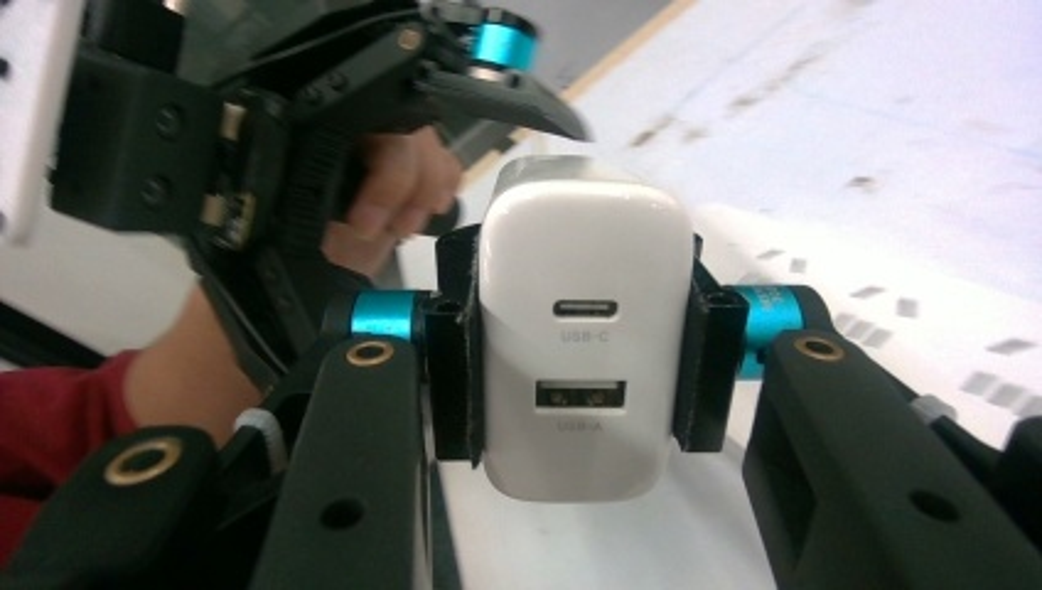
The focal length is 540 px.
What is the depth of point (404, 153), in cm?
18.8
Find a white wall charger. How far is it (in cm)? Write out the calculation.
Pixel: (588, 247)
Edge pixels: (485, 329), (681, 329)
Size in pixels = 681 - 485 = 196 px
Actual size: about 3.3 cm
Distance from the camera = focal length * actual size / size in pixels = 540 * 3.3 / 196 = 9.1 cm
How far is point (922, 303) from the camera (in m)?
0.170
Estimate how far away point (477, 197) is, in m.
0.497
